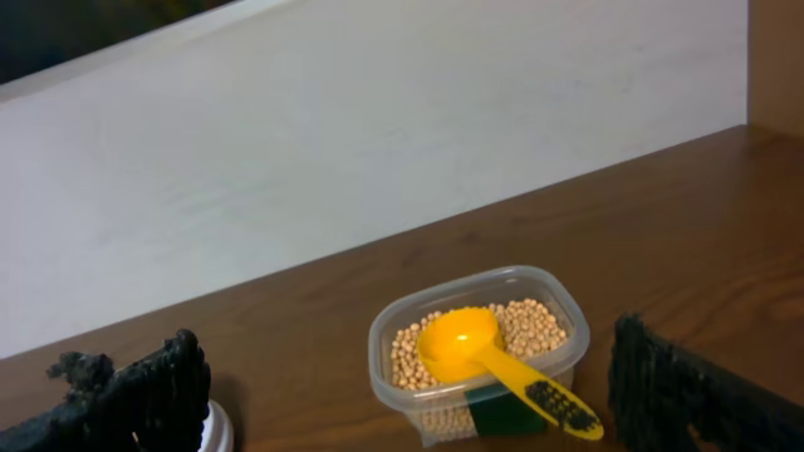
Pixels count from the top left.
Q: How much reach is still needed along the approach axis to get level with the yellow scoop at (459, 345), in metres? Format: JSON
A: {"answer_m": 0.19}
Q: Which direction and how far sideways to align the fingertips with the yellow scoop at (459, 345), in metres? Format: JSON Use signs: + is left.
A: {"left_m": -0.05}
